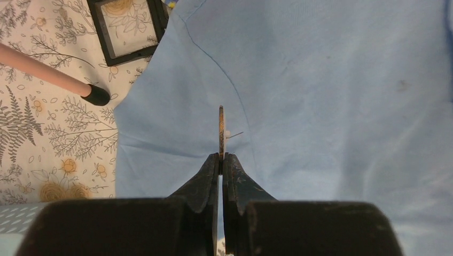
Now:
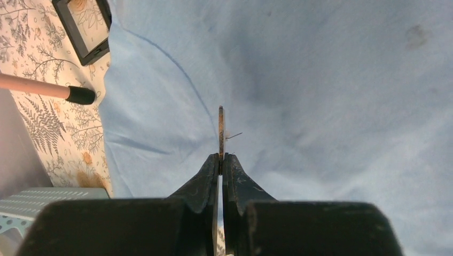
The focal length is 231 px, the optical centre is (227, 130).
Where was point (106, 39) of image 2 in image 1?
[151, 47]
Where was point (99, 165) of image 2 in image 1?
[86, 173]
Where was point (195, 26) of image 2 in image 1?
[247, 53]
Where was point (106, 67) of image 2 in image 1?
[134, 71]
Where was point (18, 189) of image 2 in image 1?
out of view
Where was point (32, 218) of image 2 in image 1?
[9, 235]
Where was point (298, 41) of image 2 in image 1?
[328, 77]
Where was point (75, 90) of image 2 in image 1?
[93, 89]
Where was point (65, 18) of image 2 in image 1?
[99, 18]
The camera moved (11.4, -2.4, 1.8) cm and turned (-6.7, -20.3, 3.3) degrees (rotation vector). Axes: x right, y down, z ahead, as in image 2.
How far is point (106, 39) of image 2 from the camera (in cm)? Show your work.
Match in image 1: (151, 47)
Lens distortion: small
Corrected for the turn = (151, 47) rotated by (6.7, 20.3, -3.3) degrees = (229, 23)
Disparity in x = 229 - 106 = 123 px
Pixels from centre = 229 - 227 = 2 px
Depth = (focal length * move right - pixels from centre * move ahead) / disparity = (231 * 11.4 - 2 * 1.8) / 123 = (2633.4 - 3.6) / 123 = 2629.8 / 123 = 21.4 cm
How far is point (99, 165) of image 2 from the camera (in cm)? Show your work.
Match in image 1: (86, 173)
Lens distortion: small
Corrected for the turn = (86, 173) rotated by (6.7, 20.3, -3.3) degrees = (184, 146)
Disparity in x = 184 - 99 = 85 px
Pixels from centre = 184 - 227 = -43 px
Depth = (focal length * move right - pixels from centre * move ahead) / disparity = (231 * 11.4 - (-43) * 1.8) / 85 = (2633.4 - (-77.4)) / 85 = 2710.8 / 85 = 31.9 cm
